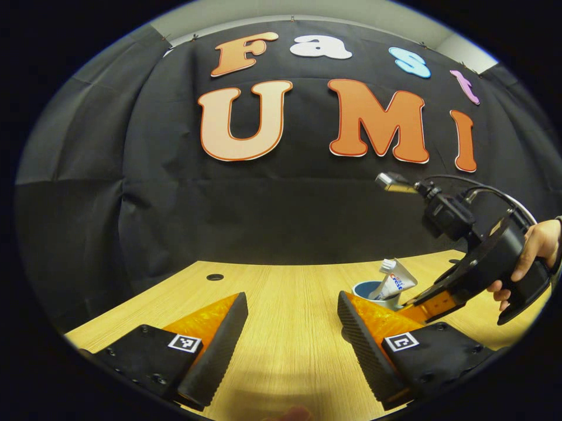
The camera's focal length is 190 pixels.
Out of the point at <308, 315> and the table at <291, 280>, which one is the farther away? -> the table at <291, 280>
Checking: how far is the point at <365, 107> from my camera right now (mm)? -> about 462 mm
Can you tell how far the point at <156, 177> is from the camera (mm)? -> about 481 mm
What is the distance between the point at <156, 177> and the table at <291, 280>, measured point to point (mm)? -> about 549 mm
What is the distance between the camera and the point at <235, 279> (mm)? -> about 525 mm
